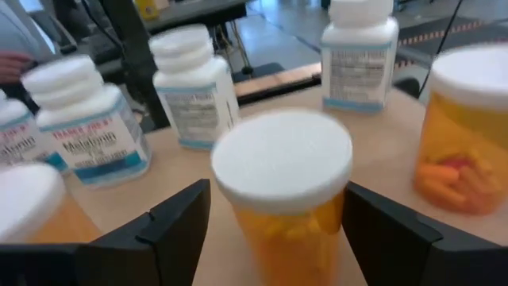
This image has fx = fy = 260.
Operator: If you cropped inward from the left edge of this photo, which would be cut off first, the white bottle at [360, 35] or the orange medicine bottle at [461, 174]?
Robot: The white bottle
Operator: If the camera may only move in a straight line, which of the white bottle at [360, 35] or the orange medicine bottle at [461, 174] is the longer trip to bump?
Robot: The white bottle
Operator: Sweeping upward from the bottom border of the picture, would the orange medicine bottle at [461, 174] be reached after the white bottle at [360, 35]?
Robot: No
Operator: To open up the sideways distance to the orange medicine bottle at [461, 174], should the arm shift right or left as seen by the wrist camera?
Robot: Left
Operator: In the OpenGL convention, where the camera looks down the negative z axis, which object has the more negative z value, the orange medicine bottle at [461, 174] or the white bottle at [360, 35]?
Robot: The white bottle
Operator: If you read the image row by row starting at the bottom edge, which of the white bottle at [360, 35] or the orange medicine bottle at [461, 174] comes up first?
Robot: The orange medicine bottle
